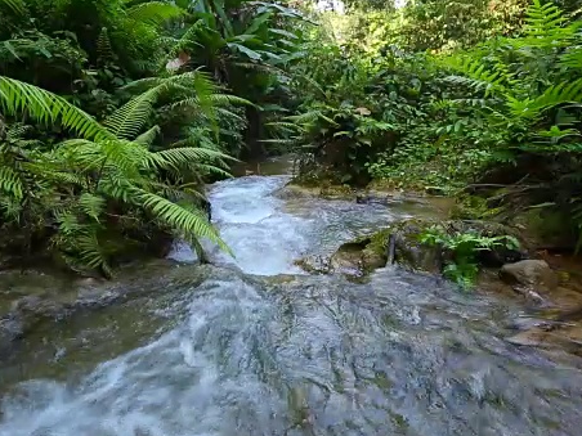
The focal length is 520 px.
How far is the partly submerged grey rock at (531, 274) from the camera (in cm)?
280.1
